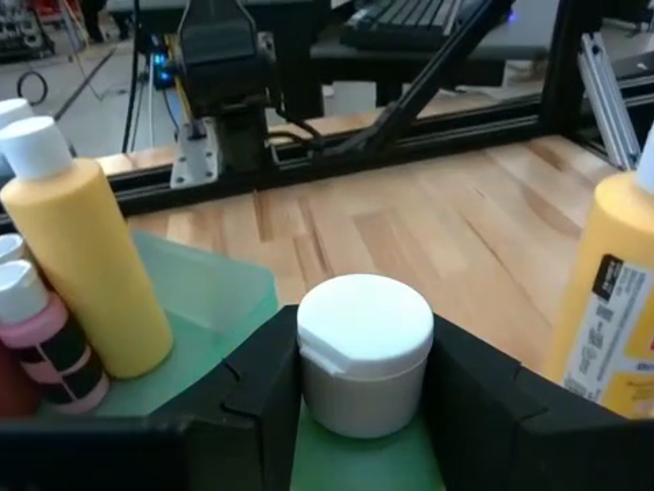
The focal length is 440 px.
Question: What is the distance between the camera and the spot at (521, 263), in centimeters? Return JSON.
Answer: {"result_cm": 34.5}

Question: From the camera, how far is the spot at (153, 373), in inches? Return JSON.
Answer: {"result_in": 11.3}

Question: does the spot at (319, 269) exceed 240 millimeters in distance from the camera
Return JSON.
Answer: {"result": true}

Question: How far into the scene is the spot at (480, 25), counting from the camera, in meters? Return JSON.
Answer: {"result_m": 0.431}

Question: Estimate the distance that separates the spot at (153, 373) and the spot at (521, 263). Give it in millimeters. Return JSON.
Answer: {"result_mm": 280}

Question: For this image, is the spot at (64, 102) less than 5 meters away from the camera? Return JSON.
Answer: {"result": true}

